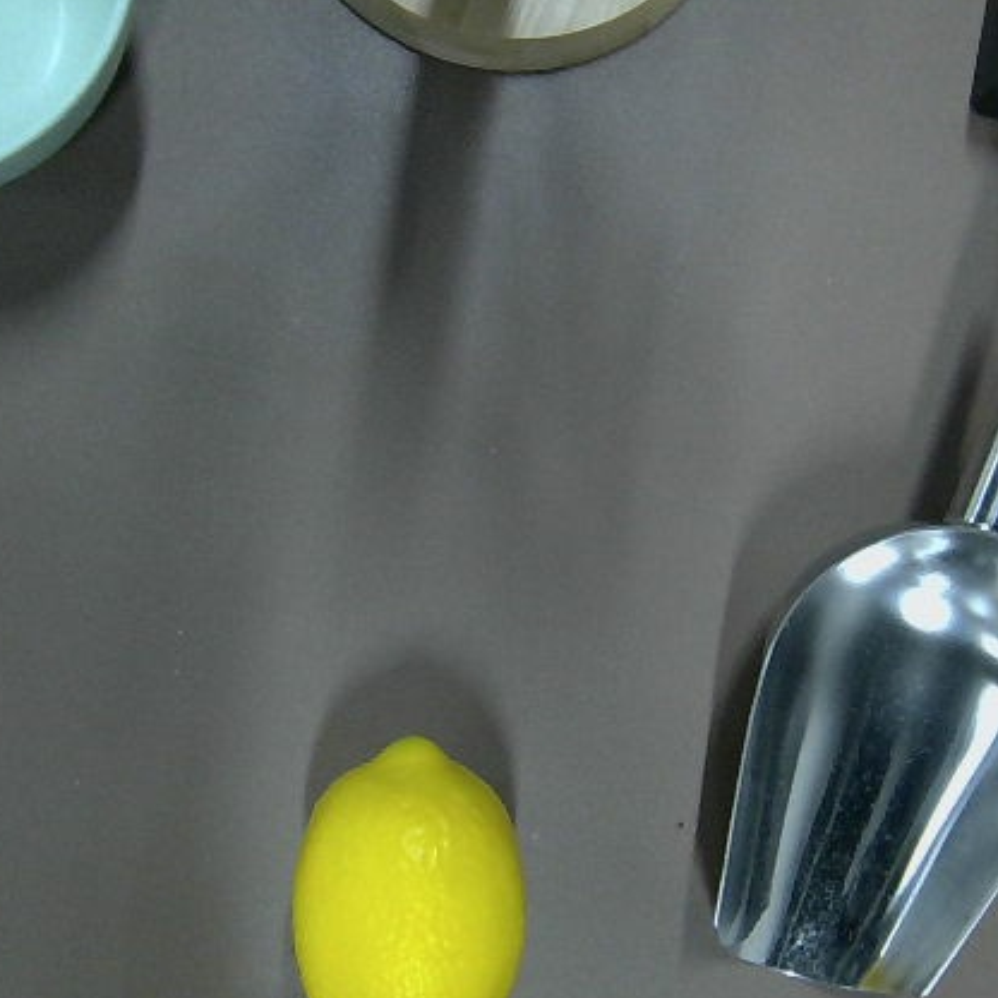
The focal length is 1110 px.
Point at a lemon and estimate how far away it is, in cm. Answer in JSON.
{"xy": [411, 891], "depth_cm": 28.0}
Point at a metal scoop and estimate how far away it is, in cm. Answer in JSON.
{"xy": [934, 675], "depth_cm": 32.2}
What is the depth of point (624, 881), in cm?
34.7
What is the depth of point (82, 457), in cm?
33.8
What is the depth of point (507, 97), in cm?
34.8
